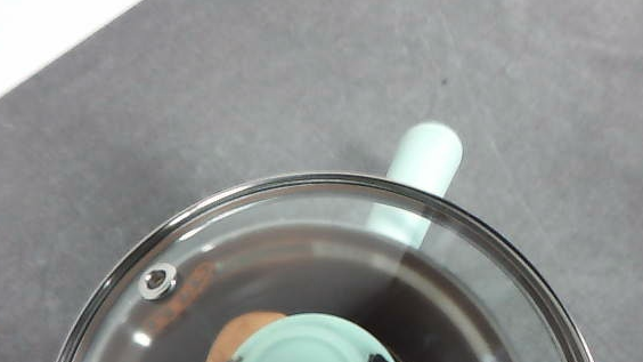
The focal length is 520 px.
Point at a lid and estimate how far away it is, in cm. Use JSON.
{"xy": [266, 254], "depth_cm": 17.3}
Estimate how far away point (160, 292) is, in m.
0.167
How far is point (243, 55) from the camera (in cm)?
45.7
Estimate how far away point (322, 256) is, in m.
0.172
